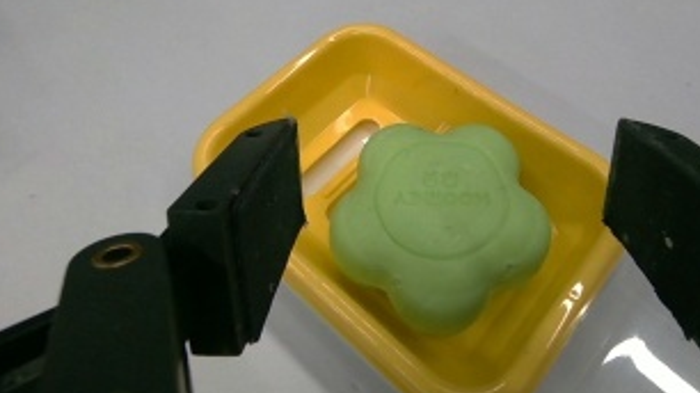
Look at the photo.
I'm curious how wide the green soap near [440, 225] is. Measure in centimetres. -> ~6.0 centimetres
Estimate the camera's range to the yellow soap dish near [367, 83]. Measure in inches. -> ~8.0 inches
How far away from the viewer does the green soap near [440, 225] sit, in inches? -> ~5.4 inches
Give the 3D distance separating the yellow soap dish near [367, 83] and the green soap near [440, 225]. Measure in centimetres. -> ~8.6 centimetres
